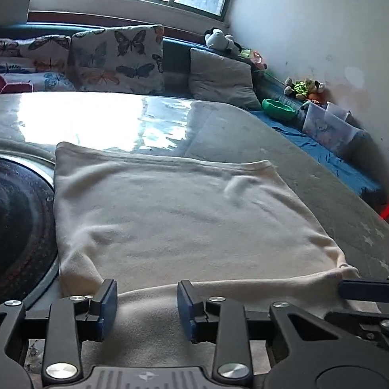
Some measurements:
Of the two, the spot at <233, 36> and the spot at <264, 271>, which one is farther back?
My answer is the spot at <233, 36>.
Has the spot at <66, 218> got more than 31 centimeters of space between it and the camera? True or false?
false
What is the depth value of the spot at <157, 91>? Roughly is fine.
It's about 188 centimeters away.
camera to the spot at <47, 20> distance pls
Roughly is fine.
Roughly 162 centimeters.
Straight-line distance, the spot at <47, 20> to the spot at <157, 91>? Roughly is fine.
Looks like 97 centimeters.
